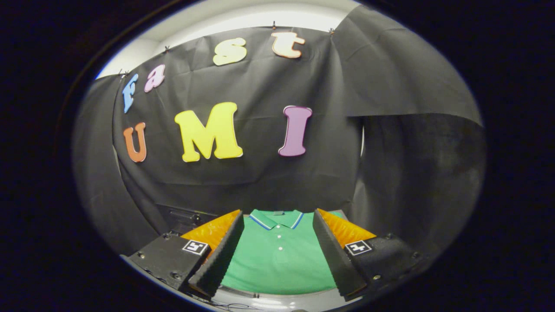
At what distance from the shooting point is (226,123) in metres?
0.625

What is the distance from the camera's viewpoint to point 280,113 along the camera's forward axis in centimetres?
63.8

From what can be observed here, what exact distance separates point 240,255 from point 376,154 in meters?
0.668

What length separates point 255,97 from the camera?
601mm

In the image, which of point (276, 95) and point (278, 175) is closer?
point (276, 95)

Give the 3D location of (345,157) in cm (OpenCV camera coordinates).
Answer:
(32.6, 0.5, 65.6)

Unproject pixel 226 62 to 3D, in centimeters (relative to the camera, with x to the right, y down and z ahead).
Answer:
(-28.8, -57.3, 52.3)

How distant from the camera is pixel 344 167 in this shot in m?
0.669

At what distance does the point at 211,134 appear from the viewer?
2.078ft

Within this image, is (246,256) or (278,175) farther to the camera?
(278,175)

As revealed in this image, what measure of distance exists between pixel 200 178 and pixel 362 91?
3.166 ft

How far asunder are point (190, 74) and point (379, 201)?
125.5cm

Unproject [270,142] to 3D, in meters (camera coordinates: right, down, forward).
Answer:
(-0.052, -0.080, 0.679)

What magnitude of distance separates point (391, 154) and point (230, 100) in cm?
77.5

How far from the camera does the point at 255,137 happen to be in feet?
2.175

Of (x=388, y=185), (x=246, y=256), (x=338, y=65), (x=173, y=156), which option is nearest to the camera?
(x=246, y=256)

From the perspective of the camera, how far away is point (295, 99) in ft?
2.039

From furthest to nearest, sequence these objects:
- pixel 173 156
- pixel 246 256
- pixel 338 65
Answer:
pixel 173 156 > pixel 338 65 > pixel 246 256

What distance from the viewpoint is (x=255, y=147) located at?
2.229ft

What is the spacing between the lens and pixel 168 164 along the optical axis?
0.657 metres

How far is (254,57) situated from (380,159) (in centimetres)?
84.4

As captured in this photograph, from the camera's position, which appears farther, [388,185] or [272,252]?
[388,185]

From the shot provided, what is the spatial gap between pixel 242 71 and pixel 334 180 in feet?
2.671
